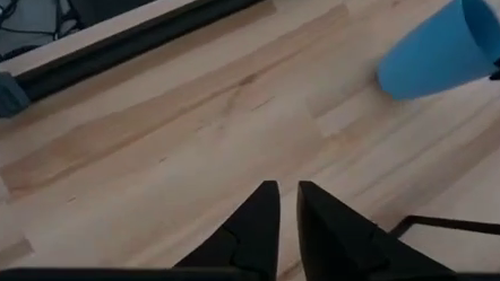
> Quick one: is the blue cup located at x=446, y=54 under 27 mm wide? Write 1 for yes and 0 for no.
0
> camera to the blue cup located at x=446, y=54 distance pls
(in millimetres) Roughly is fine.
Roughly 317 mm.
